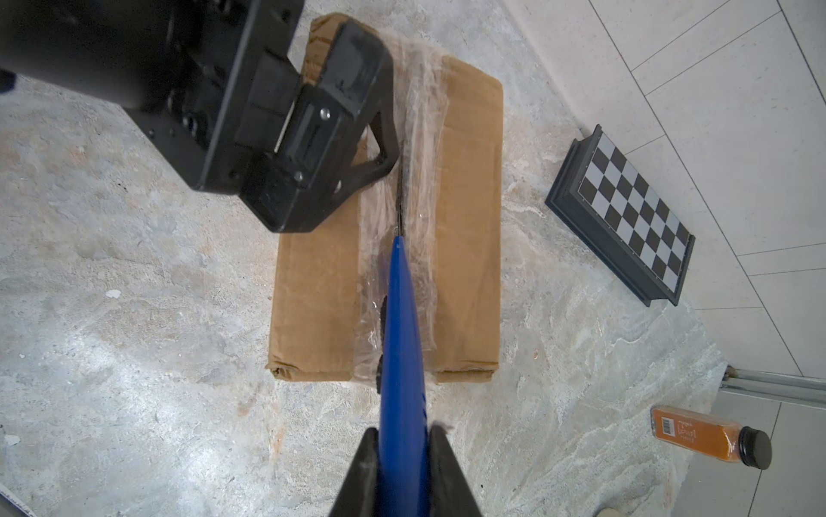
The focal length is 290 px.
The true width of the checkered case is 5 inches.
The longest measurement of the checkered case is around 10 inches.
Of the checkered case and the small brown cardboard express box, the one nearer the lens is the small brown cardboard express box.
